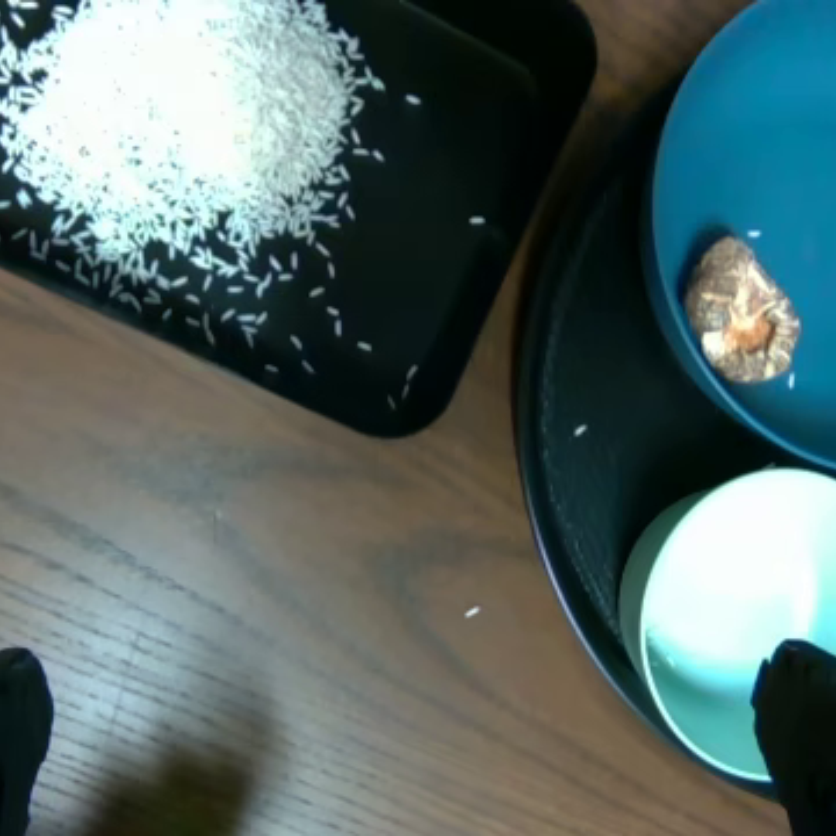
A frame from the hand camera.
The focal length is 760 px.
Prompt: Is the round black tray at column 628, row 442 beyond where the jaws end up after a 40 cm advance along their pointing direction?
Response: No

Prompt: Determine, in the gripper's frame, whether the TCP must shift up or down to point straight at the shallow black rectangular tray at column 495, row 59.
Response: The gripper should go up.

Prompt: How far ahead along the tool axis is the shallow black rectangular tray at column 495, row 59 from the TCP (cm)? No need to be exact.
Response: 29 cm.

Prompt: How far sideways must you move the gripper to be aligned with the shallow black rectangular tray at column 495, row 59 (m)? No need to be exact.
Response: Approximately 0.04 m to the right.

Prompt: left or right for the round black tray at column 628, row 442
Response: Right, judging by the image.

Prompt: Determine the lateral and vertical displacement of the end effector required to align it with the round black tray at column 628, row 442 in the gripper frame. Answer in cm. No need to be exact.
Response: You'd move 10 cm to the right and 8 cm down.

